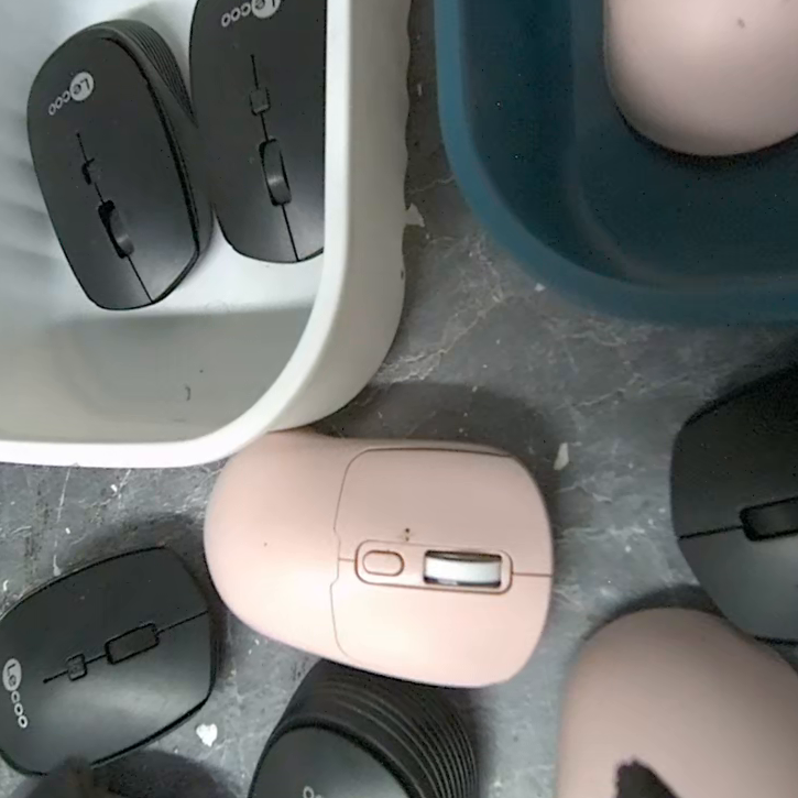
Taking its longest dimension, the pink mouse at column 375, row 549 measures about 10 cm.
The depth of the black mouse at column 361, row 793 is 19 cm.
